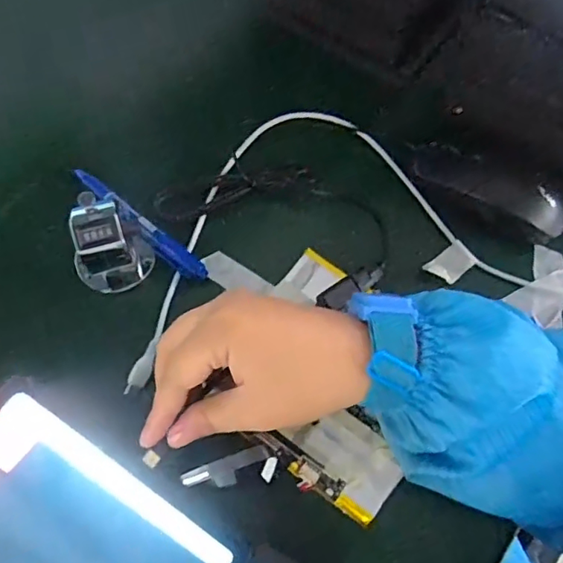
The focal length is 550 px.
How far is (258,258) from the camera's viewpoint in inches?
14.91

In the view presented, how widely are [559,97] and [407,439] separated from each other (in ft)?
0.742

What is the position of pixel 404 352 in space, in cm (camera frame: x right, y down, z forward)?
(5.8, 3.3, 25.5)

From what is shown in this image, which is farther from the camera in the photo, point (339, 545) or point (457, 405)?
point (339, 545)

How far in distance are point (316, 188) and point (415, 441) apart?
0.192 m

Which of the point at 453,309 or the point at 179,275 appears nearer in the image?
the point at 453,309

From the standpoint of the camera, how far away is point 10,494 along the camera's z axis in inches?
9.86

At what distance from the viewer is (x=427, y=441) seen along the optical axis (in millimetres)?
268

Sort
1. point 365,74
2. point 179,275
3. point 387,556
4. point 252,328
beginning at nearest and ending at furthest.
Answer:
point 252,328
point 387,556
point 179,275
point 365,74

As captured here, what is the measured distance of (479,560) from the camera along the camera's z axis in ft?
1.006

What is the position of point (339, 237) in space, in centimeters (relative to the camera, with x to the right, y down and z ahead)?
(4.0, -3.0, 37.5)

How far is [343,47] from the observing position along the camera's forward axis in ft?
1.372

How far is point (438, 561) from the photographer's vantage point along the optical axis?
0.306m

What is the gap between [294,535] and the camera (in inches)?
11.66

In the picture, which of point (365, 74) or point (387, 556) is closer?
point (387, 556)

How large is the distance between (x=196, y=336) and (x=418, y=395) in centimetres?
10.9

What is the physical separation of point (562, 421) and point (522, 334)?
0.047 metres

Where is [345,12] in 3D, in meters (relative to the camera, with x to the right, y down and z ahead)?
(0.047, -0.198, 0.401)

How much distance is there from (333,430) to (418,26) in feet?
0.896

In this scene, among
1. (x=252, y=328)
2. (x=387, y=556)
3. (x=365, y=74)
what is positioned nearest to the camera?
(x=252, y=328)

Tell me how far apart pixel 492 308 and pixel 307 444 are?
134 mm

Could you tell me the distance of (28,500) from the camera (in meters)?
0.253

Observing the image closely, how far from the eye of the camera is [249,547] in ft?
0.950
